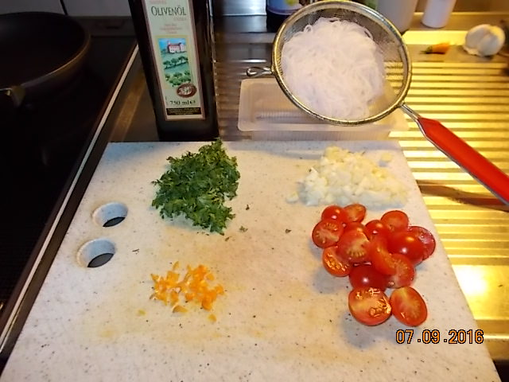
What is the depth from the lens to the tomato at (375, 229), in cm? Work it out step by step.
Edges: (365, 230), (388, 230)
Actual span across the view ≈ 2.0 cm
Apparent span = 388 − 365 = 23 px
Focal length ≈ 380 px
Distance from the camera = focal length × actual span ÷ apparent span = 380 × 2.0 ÷ 23 = 33.0 cm
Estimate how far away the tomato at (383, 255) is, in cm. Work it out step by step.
Edges: (370, 240), (393, 275)
Actual span across the view ≈ 3.2 cm
Apparent span = √((393 − 370)² + (275 − 240)²) = 42 px
Distance from the camera = focal length × actual span ÷ apparent span = 380 × 3.2 ÷ 42 = 29.0 cm
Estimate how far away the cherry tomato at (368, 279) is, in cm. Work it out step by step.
Edges: (348, 276), (387, 281)
Actual span across the view ≈ 2.9 cm
Apparent span = √((387 − 348)² + (281 − 276)²) = 39 px
Distance from the camera = focal length × actual span ÷ apparent span = 380 × 2.9 ÷ 39 = 28.3 cm
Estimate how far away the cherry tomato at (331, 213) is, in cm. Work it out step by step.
Edges: (321, 213), (345, 217)
Actual span across the view ≈ 2.1 cm
Apparent span = √((345 − 321)² + (217 − 213)²) = 24 px
Distance from the camera = focal length × actual span ÷ apparent span = 380 × 2.1 ÷ 24 = 33.2 cm
